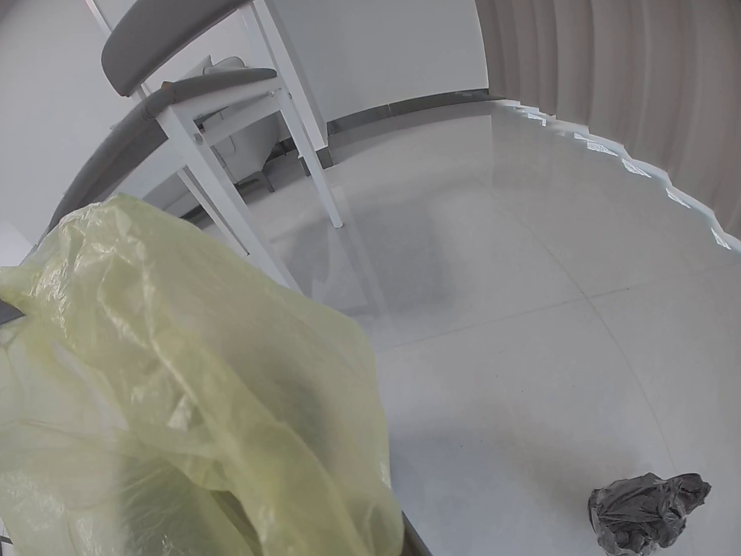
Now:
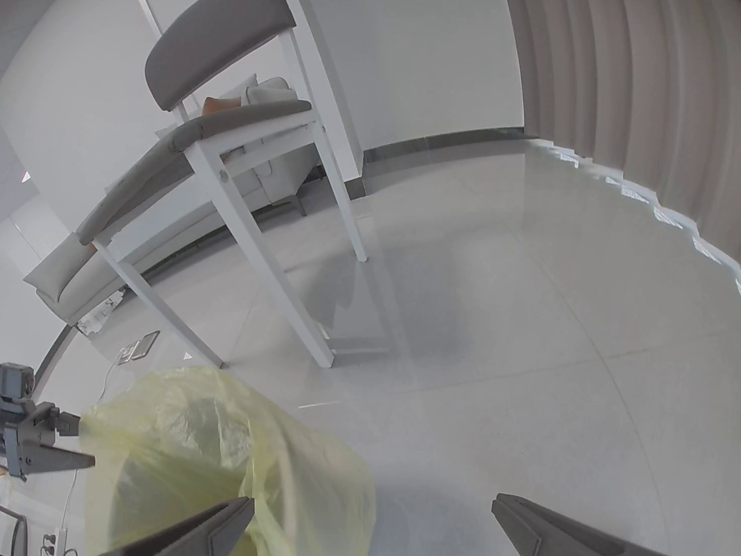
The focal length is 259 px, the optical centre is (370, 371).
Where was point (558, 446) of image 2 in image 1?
[555, 382]
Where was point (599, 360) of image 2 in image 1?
[584, 300]
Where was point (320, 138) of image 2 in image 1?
[287, 106]
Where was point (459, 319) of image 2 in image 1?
[443, 272]
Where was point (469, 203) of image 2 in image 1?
[439, 164]
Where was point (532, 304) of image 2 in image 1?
[513, 253]
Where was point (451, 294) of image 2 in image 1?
[432, 250]
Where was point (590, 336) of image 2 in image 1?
[573, 279]
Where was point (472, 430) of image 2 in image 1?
[470, 375]
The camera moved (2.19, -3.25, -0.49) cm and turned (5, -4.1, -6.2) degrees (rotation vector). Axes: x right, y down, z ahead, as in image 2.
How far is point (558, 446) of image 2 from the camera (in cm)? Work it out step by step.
Same point in image 1: (555, 382)
Lens distortion: too large to triangulate
Depth by eye ~ 31.7 cm
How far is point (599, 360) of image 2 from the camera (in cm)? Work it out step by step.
Same point in image 1: (584, 300)
Lens distortion: too large to triangulate
Depth by eye ~ 36.3 cm
